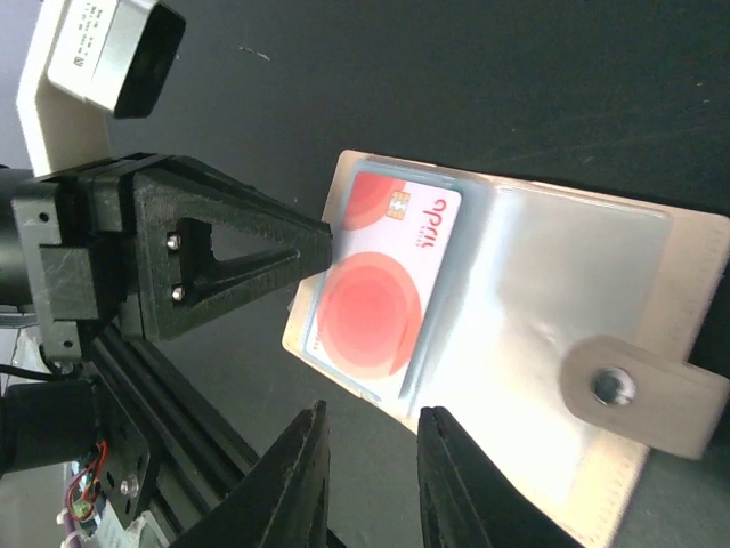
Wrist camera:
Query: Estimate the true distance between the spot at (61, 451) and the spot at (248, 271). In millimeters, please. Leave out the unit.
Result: 257
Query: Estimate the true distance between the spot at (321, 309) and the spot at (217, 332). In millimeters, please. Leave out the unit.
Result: 99
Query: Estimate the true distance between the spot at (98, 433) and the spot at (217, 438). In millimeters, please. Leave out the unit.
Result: 139
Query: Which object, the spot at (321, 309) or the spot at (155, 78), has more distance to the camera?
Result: spot at (321, 309)
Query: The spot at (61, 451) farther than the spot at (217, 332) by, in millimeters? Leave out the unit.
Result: 46
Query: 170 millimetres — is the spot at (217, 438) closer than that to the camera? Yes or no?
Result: No.
